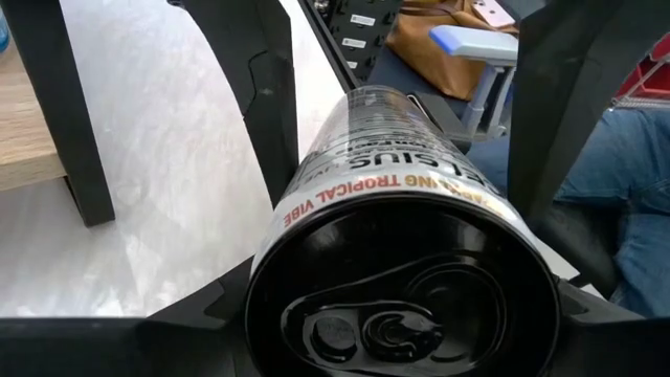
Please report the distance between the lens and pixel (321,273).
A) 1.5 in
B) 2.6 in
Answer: B
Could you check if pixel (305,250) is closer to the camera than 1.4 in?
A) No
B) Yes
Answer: A
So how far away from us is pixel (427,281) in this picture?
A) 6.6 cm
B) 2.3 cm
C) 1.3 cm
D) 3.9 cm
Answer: A
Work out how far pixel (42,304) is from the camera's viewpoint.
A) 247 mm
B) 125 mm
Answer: B
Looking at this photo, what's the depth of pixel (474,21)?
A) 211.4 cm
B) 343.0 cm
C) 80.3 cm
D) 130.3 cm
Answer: C
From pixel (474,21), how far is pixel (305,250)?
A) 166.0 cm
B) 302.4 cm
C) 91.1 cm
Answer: C
